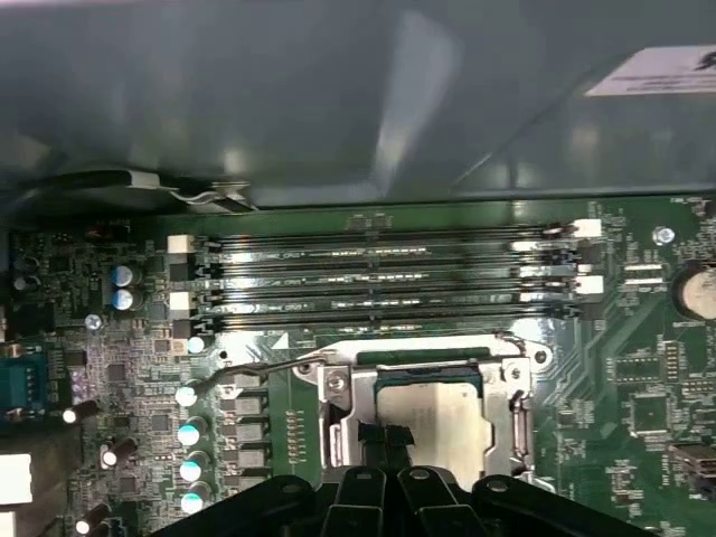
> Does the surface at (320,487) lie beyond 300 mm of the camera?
no
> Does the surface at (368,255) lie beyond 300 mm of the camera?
no
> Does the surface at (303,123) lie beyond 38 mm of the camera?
yes
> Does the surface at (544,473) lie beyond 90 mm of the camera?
yes
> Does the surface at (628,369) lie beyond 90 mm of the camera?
yes
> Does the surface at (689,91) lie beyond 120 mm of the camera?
no
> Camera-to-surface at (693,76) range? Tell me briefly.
Looks like 70 mm.
